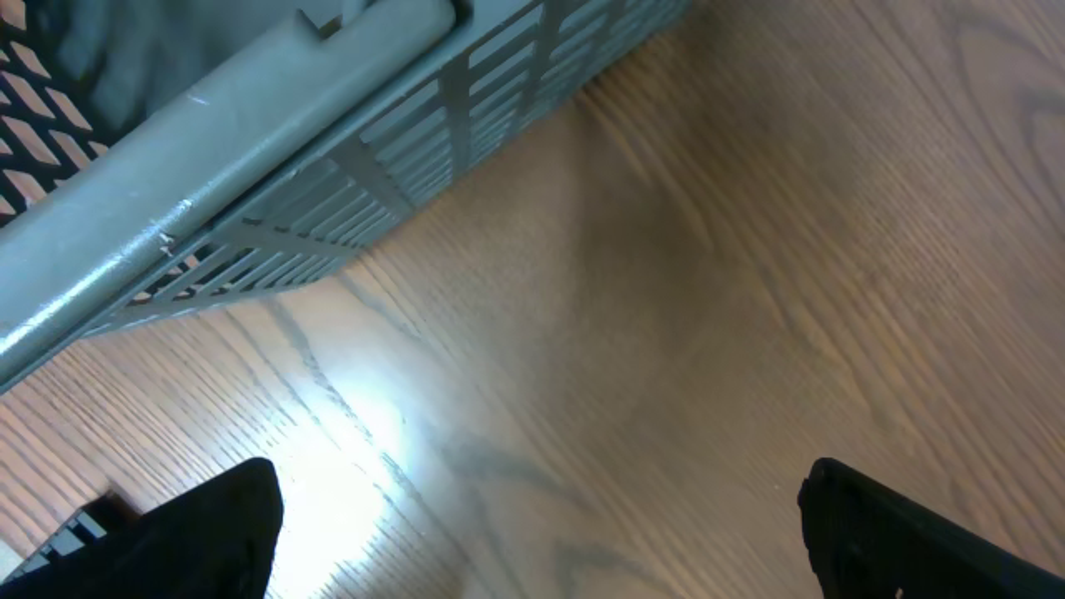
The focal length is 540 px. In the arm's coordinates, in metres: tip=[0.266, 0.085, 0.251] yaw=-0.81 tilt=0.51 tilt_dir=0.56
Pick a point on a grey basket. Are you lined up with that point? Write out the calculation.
Grey basket: at (371, 118)
Going straight down, the gripper lands at: (489, 367)
Gap right in the image ≈ -0.036 m
Gap up in the image ≈ 0.078 m
Image right, in the arm's axes = (cos(yaw), sin(yaw)) = (cos(-0.81), sin(-0.81)) = (0.689, -0.724)
Image up, in the arm's axes = (-sin(yaw), cos(yaw)) = (0.724, 0.689)
Move = gap right × image right + gap up × image up = -0.036 × (0.689, -0.724) + 0.078 × (0.724, 0.689) = (0.032, 0.080) m
New position = tip + move = (0.266, 0.085) + (0.032, 0.080) = (0.298, 0.165) m
Distance to move = √(0.032² + 0.080²) = 0.086 m
Lined up (within 0.02 m)? 0.086 ≥ 0.02, so no
